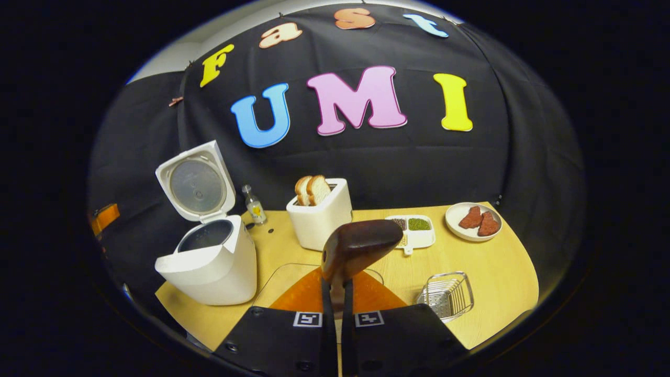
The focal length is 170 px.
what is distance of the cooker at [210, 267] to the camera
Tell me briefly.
That's 0.213m.

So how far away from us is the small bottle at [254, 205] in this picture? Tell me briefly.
It's 0.603m away.

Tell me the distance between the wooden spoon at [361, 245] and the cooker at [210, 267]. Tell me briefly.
approx 0.313m

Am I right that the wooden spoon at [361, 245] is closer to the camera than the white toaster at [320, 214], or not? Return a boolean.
true

